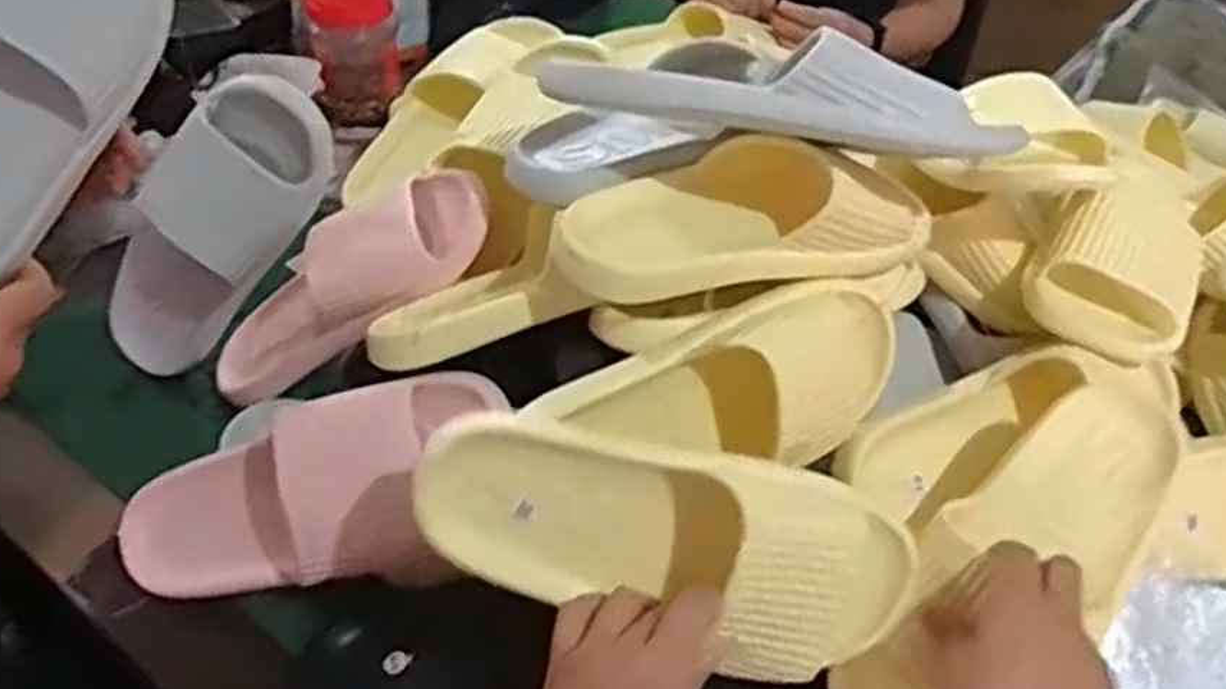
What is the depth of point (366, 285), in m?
0.700
